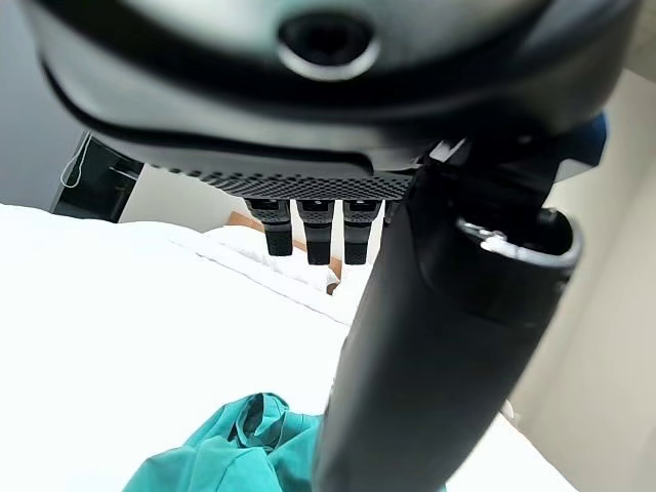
> For this image, determine the depth of the point at <241, 402>. I need it in cm.
27.1
> Could you tell me how far apart the point at <576, 252> and the point at <373, 363> really are (cm)?
4.9
> How far does the point at <498, 260> lie from the point of view of this shot (cm)?
6.1
> What is the distance between the camera and the point at <400, 284> (cm)?
7.2
> Along the optical axis, what's the offset from the point at <404, 174> to the point at <205, 464> (cm)?
9.6
> How far off is the point at <576, 252> from whoever took this picture (cm)?
6.1
> distance from camera to the point at <373, 363> (cm)?
7.7
